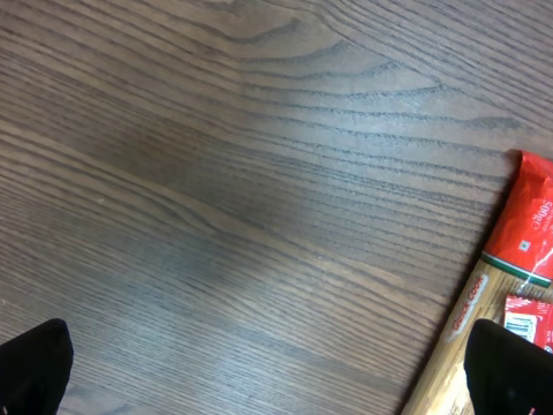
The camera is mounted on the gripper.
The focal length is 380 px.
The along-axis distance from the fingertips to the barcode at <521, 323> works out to 9.2 cm.
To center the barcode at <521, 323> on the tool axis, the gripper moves 14.9 cm right and 8.1 cm down.
